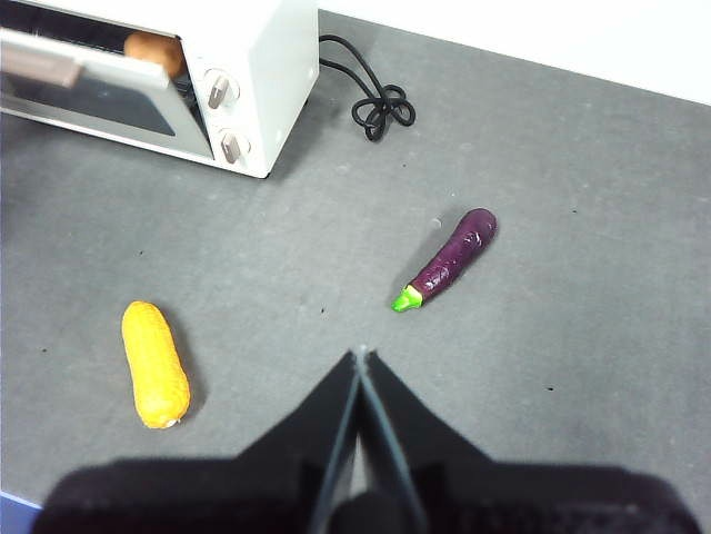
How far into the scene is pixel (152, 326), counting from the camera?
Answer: 0.482 m
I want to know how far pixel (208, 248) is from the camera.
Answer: 0.572 m
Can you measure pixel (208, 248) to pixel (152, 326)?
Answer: 0.121 m
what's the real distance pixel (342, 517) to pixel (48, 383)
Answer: 0.490 m
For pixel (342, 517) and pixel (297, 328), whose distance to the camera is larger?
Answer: pixel (297, 328)
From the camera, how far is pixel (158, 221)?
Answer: 0.588 m
